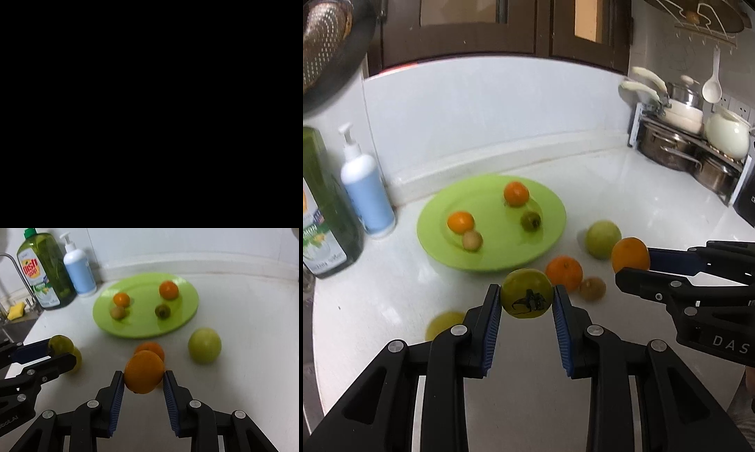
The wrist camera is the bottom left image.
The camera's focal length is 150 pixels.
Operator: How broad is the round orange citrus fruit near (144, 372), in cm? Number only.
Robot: 2.9
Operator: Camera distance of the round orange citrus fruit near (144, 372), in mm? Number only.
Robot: 109
